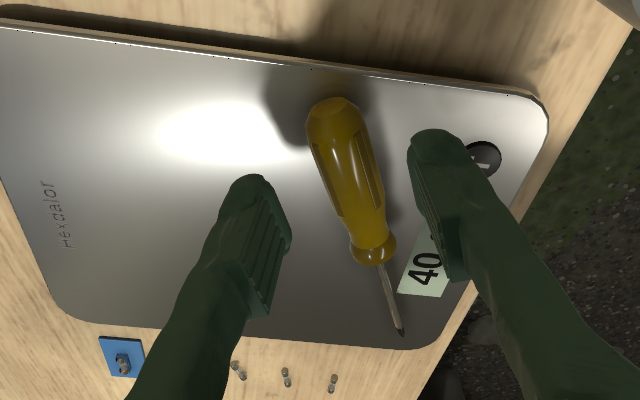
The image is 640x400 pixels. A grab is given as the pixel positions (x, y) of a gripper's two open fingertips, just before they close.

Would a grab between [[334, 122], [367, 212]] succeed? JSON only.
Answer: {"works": false, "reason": "too_narrow"}

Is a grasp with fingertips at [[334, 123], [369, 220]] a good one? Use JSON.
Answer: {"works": false, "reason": "too_narrow"}

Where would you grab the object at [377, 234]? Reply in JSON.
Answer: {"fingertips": [[302, 190], [408, 164]]}

